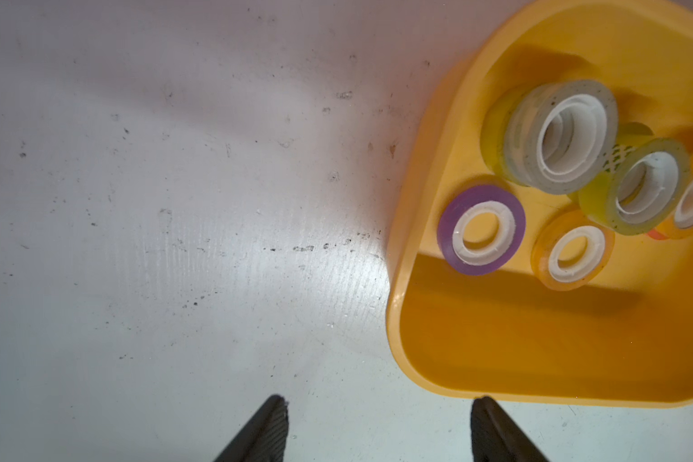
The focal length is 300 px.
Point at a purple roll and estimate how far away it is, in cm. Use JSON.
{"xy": [452, 220], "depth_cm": 17.7}
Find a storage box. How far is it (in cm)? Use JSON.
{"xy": [505, 351], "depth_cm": 18.7}
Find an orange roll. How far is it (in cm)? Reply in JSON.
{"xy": [541, 253], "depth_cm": 19.8}
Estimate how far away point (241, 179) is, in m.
0.158
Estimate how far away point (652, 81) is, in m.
0.145
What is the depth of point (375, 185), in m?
0.171
